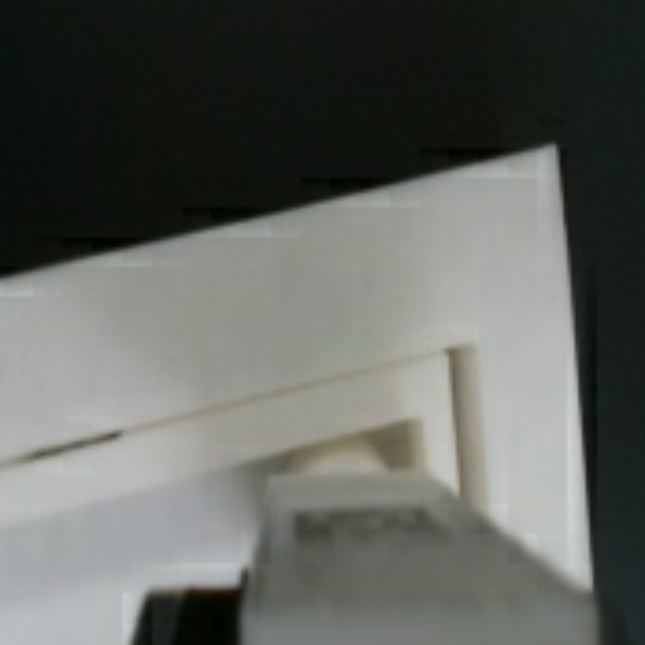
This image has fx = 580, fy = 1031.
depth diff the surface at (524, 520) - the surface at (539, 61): -2.6 cm.
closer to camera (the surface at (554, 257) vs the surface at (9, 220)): The surface at (554, 257).
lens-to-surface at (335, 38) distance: 14.1 cm.
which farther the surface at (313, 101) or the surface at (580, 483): The surface at (313, 101).
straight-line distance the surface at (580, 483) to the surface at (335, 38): 7.8 cm.
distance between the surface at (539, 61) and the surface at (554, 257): 4.0 cm.
